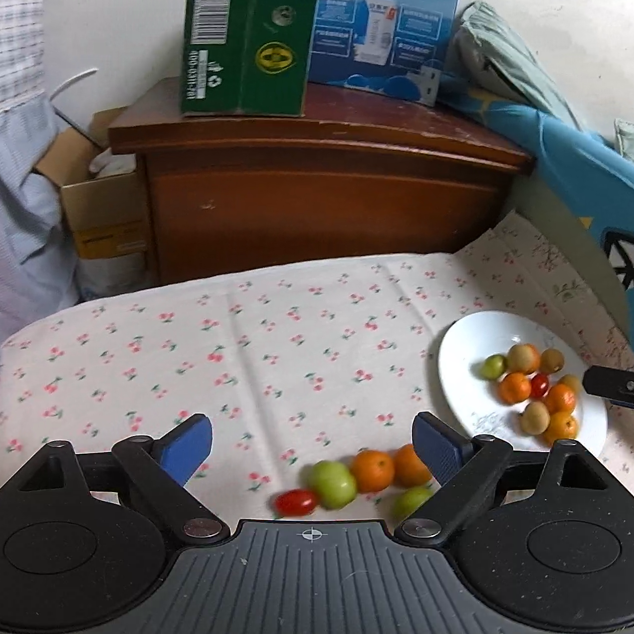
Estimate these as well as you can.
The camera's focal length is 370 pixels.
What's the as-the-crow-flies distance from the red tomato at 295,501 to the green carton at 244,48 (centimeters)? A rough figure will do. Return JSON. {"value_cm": 36}
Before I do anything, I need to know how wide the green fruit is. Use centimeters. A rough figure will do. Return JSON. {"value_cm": 3}
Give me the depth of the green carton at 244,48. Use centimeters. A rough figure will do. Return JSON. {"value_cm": 25}
